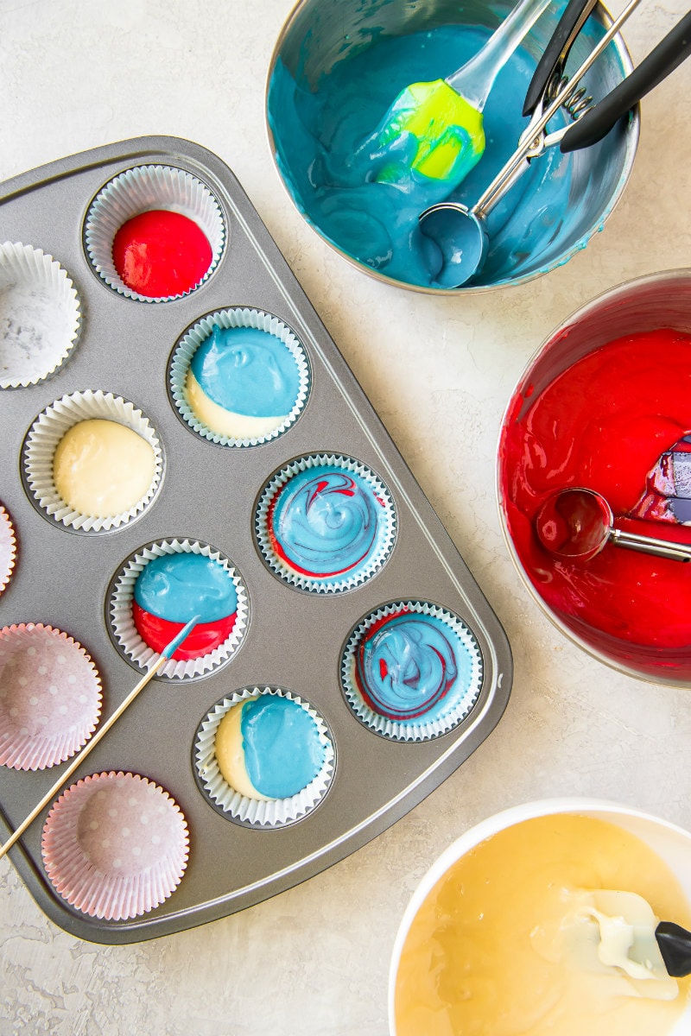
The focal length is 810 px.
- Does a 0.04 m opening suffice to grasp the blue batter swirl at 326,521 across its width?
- no
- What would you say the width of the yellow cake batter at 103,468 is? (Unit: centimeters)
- 5.0 cm
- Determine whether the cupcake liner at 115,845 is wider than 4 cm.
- yes
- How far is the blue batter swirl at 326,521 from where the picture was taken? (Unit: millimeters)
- 390 mm
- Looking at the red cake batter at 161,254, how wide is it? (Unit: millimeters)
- 49 mm
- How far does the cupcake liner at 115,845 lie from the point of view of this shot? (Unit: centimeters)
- 39.6 cm
